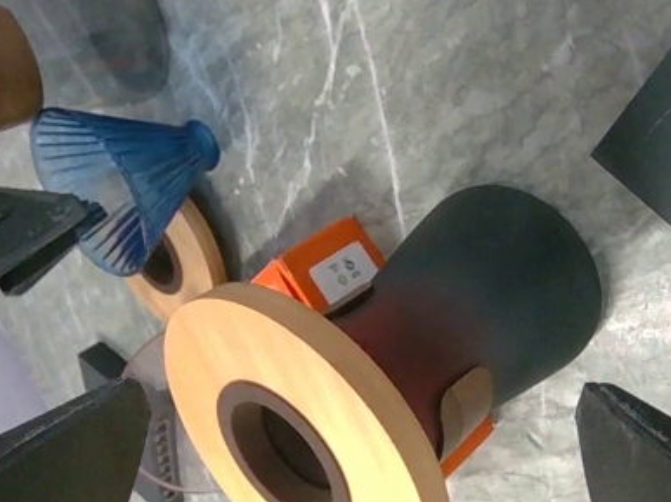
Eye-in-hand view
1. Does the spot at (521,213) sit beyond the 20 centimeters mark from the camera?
Yes.
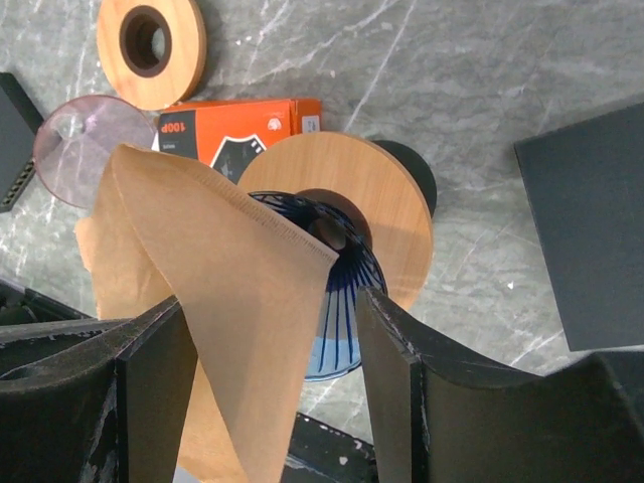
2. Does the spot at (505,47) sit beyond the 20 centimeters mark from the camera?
Yes.
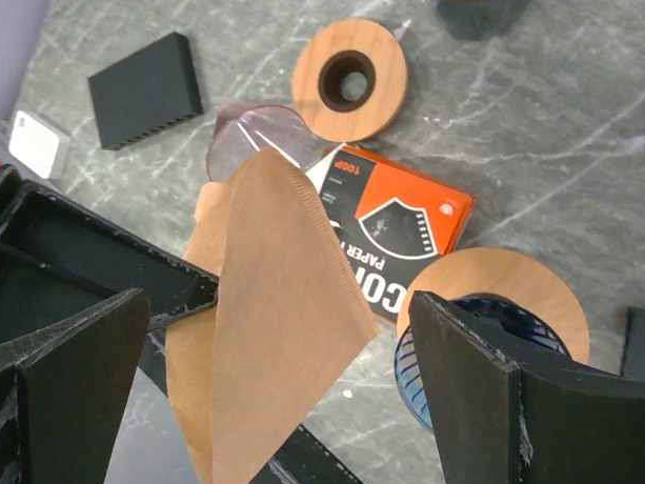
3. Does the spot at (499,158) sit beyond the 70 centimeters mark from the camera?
No.
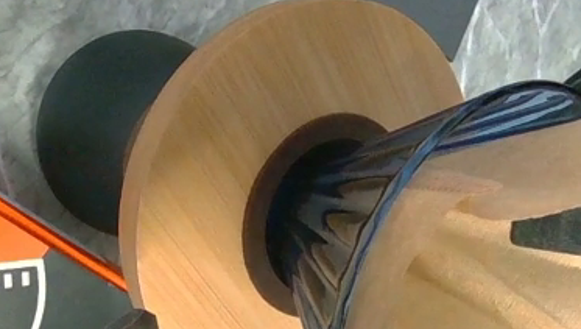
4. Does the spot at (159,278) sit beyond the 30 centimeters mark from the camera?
No.
